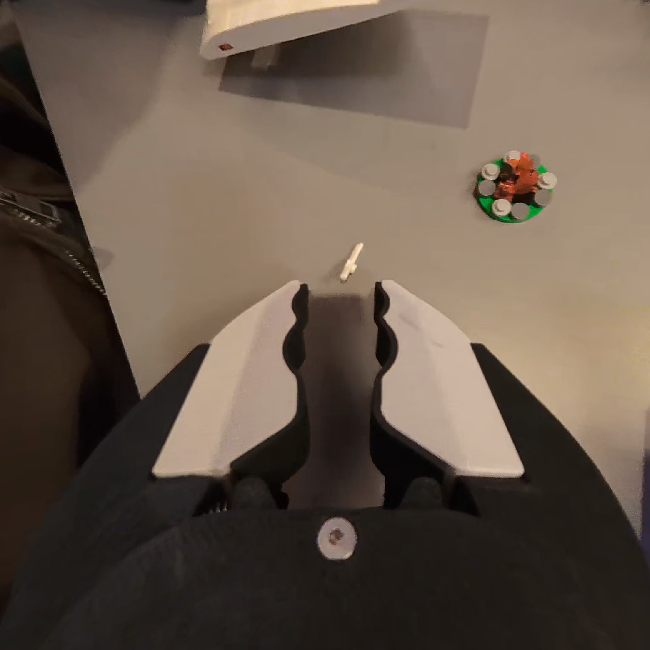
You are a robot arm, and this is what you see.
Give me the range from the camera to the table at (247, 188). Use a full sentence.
The table at (247, 188) is at a depth of 0.183 m.

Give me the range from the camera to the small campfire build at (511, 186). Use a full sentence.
The small campfire build at (511, 186) is at a depth of 0.139 m.

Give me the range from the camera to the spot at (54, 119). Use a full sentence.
The spot at (54, 119) is at a depth of 0.221 m.

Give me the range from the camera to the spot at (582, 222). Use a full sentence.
The spot at (582, 222) is at a depth of 0.141 m.

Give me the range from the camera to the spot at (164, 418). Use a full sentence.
The spot at (164, 418) is at a depth of 0.076 m.

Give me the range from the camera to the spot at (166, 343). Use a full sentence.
The spot at (166, 343) is at a depth of 0.183 m.

